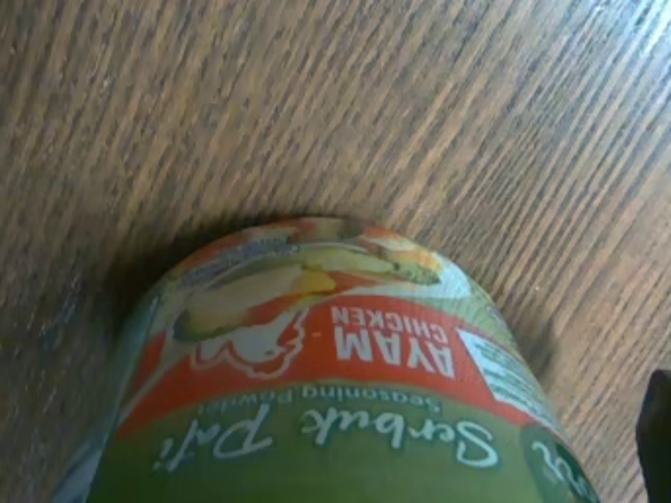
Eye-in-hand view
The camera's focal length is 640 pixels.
In this camera frame, is the green seasoning jar above or below where the gripper is pointing, i.e. should it move up or down?
up
Which way is the green seasoning jar from the fingertips, left or right, and how far, in centimeters? Digits only. Use signs: + is left.
-0.2
